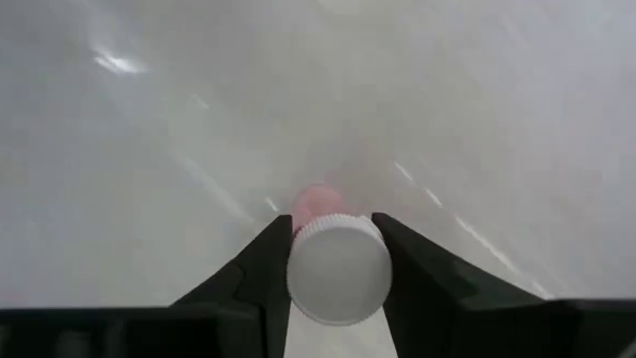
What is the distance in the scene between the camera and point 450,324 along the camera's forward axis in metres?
0.061

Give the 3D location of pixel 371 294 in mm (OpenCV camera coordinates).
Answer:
(12, 27, 82)

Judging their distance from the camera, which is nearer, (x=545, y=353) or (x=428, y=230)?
(x=545, y=353)

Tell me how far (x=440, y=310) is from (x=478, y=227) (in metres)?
0.125

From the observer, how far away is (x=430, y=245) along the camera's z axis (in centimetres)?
8.4

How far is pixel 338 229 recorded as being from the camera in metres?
0.081

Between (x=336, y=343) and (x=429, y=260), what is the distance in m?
0.130

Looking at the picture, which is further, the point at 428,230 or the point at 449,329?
the point at 428,230

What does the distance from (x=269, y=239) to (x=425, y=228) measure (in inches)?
4.41

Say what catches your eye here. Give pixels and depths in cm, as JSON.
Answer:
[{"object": "small pink bottle", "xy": [336, 267], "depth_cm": 8.1}]

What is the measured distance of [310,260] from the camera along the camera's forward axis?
0.081 metres

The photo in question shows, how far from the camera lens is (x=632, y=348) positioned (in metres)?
0.039

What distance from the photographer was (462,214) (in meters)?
0.177

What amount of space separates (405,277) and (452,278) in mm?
14

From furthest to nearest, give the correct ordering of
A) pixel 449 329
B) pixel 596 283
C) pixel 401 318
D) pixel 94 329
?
pixel 596 283
pixel 401 318
pixel 449 329
pixel 94 329

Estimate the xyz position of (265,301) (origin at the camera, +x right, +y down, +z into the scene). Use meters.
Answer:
(-0.009, 0.021, 0.062)

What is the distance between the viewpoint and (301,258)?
0.081 meters

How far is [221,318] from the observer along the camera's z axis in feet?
0.133
